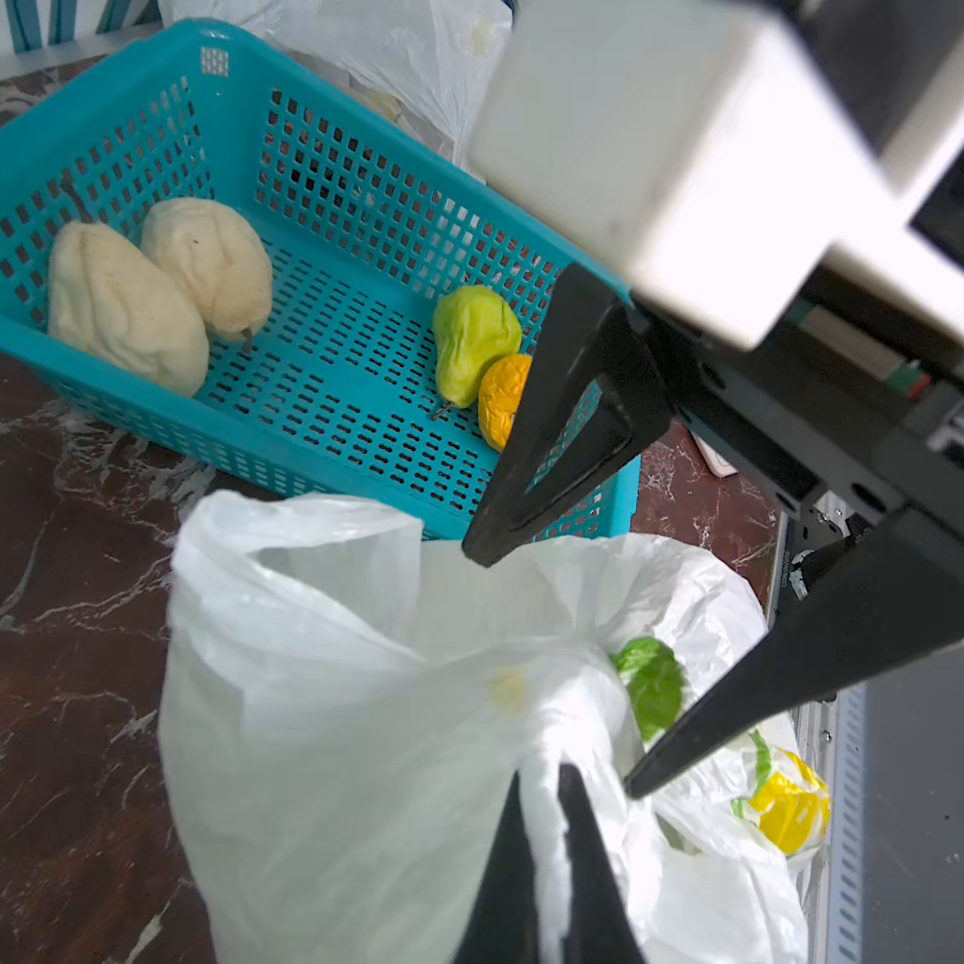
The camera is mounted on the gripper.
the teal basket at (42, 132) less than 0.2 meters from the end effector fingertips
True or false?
false
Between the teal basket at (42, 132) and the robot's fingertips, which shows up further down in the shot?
the robot's fingertips
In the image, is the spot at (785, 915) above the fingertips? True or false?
false
